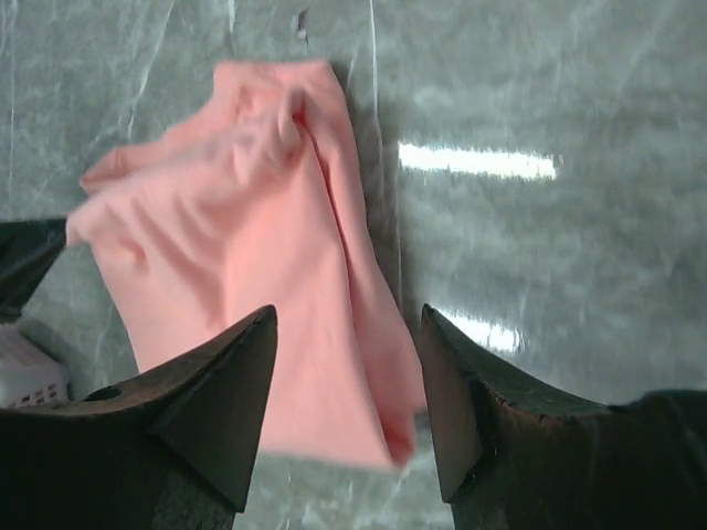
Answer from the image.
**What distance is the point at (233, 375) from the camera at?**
0.101 m.

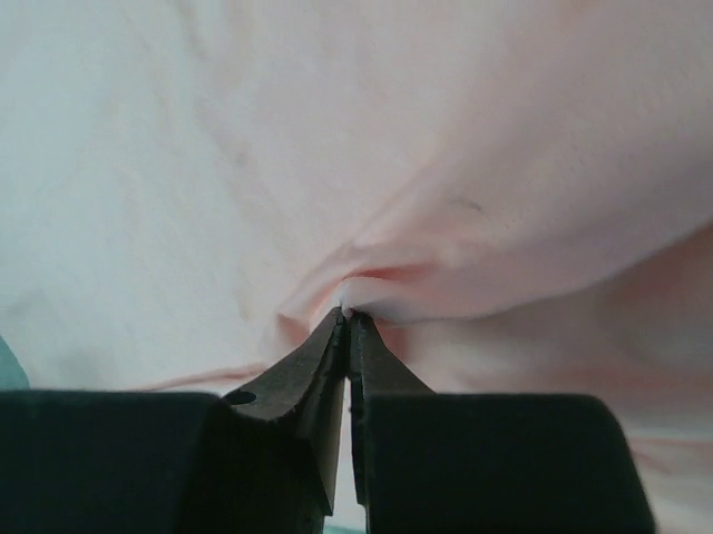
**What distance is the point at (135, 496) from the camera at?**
0.029 m.

